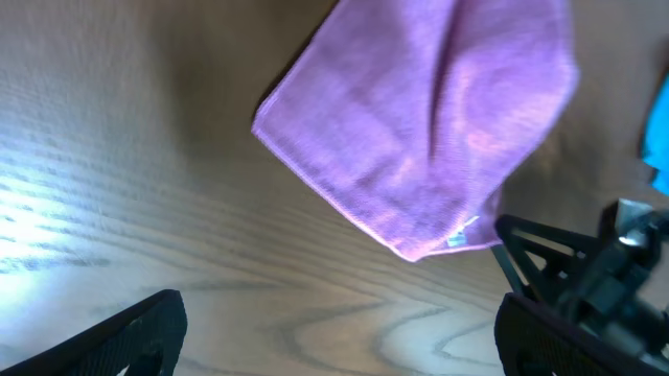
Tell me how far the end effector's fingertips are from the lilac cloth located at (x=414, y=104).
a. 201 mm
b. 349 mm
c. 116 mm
a

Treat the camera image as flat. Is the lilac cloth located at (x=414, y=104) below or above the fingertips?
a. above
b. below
a

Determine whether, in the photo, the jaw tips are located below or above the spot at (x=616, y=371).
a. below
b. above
b

